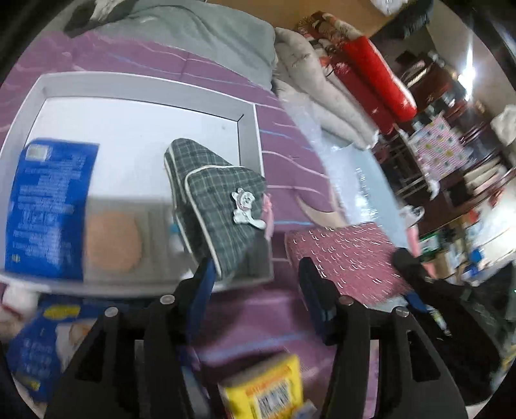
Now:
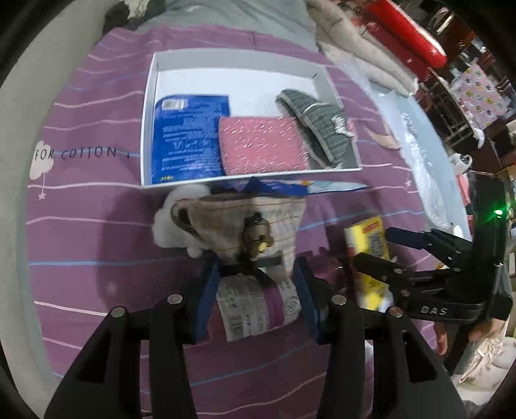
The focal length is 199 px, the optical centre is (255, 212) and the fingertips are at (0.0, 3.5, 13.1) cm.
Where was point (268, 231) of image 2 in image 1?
out of view
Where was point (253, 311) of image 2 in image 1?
out of view
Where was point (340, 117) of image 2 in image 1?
[248, 192]
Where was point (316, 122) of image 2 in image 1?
[202, 197]
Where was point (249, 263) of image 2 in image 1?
out of view
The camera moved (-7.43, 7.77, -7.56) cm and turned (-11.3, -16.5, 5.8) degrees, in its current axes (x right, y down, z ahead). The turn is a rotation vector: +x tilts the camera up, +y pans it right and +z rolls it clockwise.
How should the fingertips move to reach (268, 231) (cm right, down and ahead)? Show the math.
In image 1: out of view, so can't triangulate
Depth by eye ≈ 12.4 cm
Right of the camera = (x − centre x) × depth ÷ focal length = (268 − 255) × 12.4 ÷ 199 = 0.8 cm
Down from the camera = (y − centre y) × depth ÷ focal length = (231 − 212) × 12.4 ÷ 199 = 1.2 cm
Offset = (right, down, depth) − fingertips = (0.8, 1.2, 12.4) − (0.0, 3.5, 13.1) = (0.8, -2.3, -0.7) cm
Is that point where the fingertips would close? no
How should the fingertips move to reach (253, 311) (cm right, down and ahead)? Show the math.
In image 1: out of view, so can't triangulate
Depth by eye ≈ 12.8 cm
Right of the camera ≈ -0.2 cm
Down from the camera ≈ 7.0 cm
Offset = (right, down, depth) − fingertips = (-0.2, 7.0, 12.8) − (0.0, 3.5, 13.1) = (-0.2, 3.5, -0.3) cm
Is that point where the fingertips would close? no
